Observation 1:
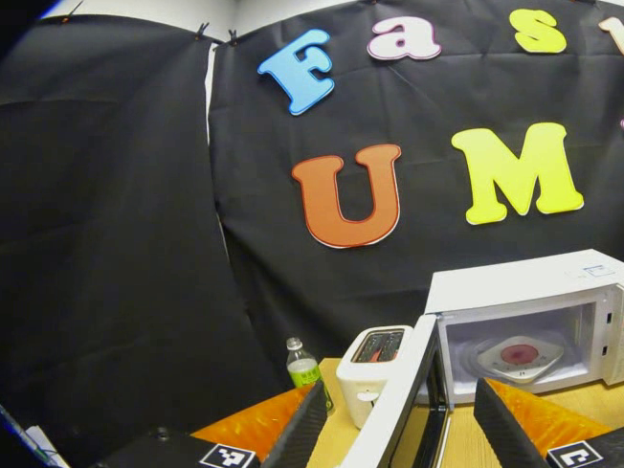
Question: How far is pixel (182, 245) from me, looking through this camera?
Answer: approx. 77.4 cm

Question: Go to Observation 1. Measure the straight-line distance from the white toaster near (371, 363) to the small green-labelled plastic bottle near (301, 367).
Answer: approx. 13.0 cm

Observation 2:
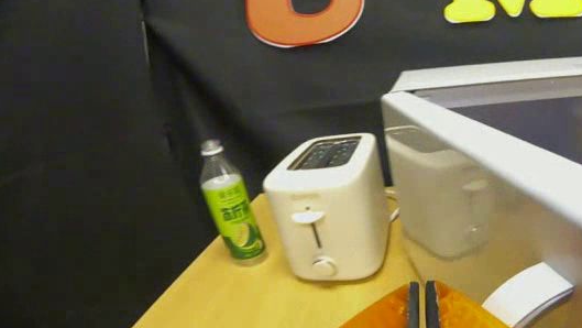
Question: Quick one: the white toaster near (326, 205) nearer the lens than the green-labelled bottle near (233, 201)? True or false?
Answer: true

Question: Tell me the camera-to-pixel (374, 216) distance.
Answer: approx. 41.8 cm

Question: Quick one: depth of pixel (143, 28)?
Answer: approx. 70.9 cm

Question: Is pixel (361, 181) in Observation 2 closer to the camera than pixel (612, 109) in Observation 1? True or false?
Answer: true

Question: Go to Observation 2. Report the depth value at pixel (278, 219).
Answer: approx. 41.0 cm

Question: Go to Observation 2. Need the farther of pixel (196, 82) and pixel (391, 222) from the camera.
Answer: pixel (196, 82)

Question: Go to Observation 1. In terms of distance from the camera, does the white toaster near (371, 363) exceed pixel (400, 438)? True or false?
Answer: true

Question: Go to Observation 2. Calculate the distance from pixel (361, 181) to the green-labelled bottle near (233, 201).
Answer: approx. 17.6 cm

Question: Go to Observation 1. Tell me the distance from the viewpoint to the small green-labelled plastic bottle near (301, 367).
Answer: approx. 49.9 cm

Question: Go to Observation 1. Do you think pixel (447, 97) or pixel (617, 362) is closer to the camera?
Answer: pixel (617, 362)

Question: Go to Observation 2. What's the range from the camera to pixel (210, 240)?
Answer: approx. 85.9 cm

